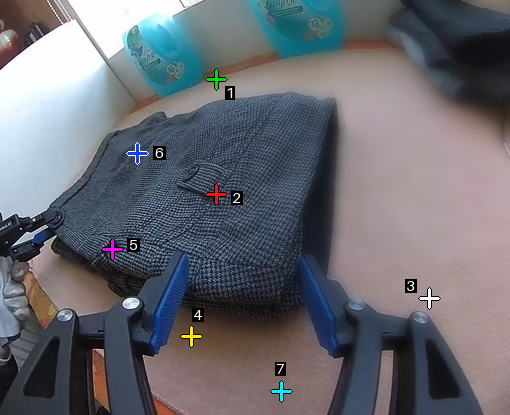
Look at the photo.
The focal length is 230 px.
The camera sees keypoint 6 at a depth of 29.1cm.
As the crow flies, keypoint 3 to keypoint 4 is 16.5cm.
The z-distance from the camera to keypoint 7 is 10.9cm.
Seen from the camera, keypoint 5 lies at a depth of 16.5cm.
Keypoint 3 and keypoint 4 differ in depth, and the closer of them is keypoint 3.
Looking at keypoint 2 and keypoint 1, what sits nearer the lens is keypoint 2.
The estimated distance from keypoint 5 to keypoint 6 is 17.3cm.
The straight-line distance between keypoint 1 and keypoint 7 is 52.3cm.
